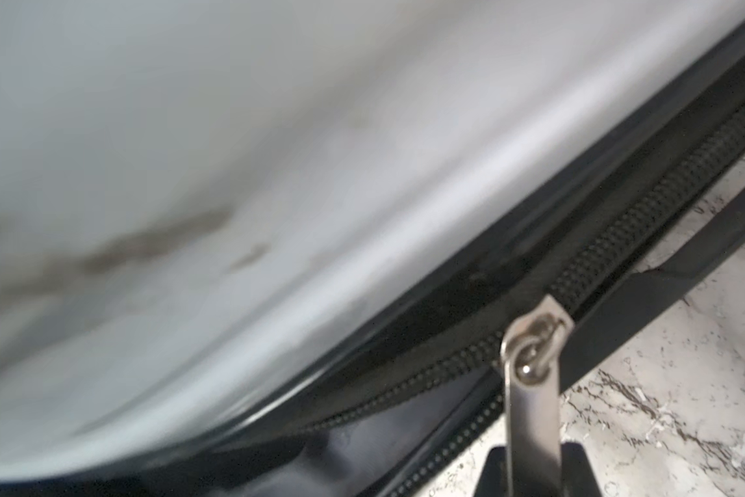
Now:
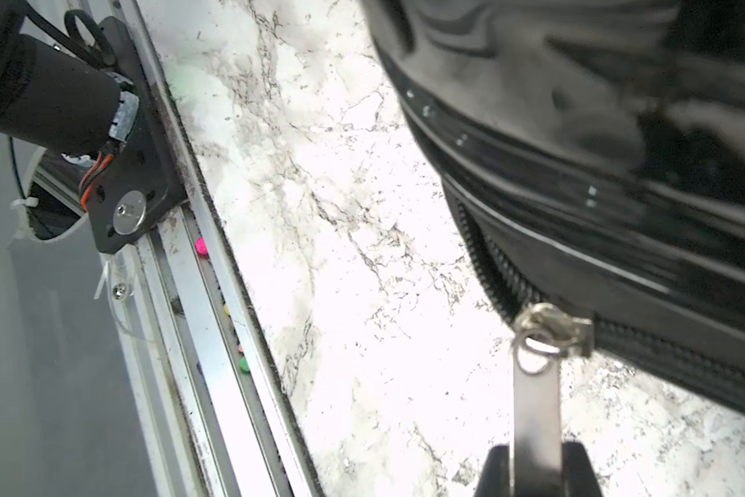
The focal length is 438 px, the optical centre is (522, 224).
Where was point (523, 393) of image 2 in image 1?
moved
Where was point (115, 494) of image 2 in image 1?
out of view
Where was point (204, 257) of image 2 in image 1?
out of view
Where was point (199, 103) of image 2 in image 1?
out of view
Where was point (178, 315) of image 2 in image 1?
out of view
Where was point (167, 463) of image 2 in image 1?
out of view
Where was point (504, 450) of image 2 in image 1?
moved
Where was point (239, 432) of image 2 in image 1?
out of view
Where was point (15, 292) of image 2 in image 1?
out of view
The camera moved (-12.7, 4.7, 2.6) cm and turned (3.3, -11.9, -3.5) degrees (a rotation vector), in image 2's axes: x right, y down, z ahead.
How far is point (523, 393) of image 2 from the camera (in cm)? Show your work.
Match in image 1: it moved, so can't triangulate
Depth ≈ 8.7 cm
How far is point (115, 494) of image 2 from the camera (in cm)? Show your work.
Match in image 1: out of view, so can't triangulate
Depth ≈ 25.9 cm
